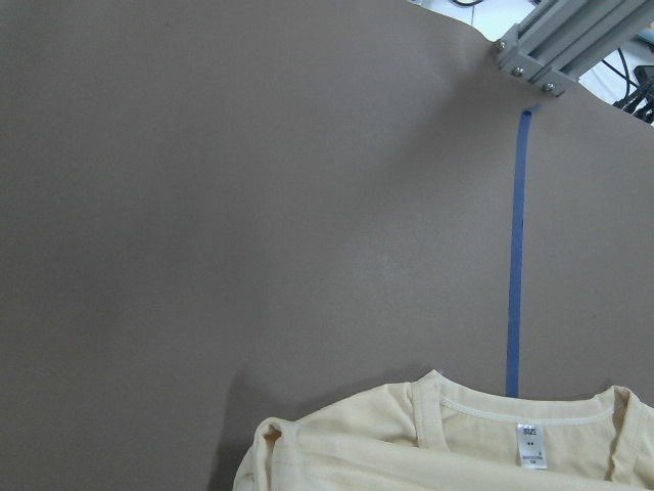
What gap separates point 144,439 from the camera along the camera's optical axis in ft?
0.758

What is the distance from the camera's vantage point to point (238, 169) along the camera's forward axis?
0.292 meters

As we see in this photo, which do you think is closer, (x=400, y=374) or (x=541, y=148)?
(x=400, y=374)

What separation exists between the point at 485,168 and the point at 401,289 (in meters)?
0.129

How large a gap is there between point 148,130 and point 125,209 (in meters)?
0.052

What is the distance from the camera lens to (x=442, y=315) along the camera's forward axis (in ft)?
1.024

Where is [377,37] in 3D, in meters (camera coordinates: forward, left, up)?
(0.366, -0.039, 0.162)

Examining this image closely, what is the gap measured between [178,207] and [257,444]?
0.446 feet

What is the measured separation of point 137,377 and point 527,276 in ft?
0.880

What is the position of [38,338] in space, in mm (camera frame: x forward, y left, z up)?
(228, 139, -43)

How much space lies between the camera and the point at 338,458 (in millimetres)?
257

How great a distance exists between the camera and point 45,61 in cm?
27.0

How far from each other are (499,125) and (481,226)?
95 millimetres

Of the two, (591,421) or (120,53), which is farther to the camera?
(591,421)

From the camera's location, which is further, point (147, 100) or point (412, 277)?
point (412, 277)

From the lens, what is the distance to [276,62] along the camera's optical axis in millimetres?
326

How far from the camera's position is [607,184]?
409mm

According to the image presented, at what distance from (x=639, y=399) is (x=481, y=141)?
0.225m

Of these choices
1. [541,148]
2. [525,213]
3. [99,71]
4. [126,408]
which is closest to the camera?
[126,408]

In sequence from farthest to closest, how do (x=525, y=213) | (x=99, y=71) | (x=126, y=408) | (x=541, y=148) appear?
(x=541, y=148) → (x=525, y=213) → (x=99, y=71) → (x=126, y=408)

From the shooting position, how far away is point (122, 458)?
22.5cm

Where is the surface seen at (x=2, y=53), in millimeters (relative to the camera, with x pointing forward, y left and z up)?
(262, 181, 108)

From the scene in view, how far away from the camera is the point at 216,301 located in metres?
0.263
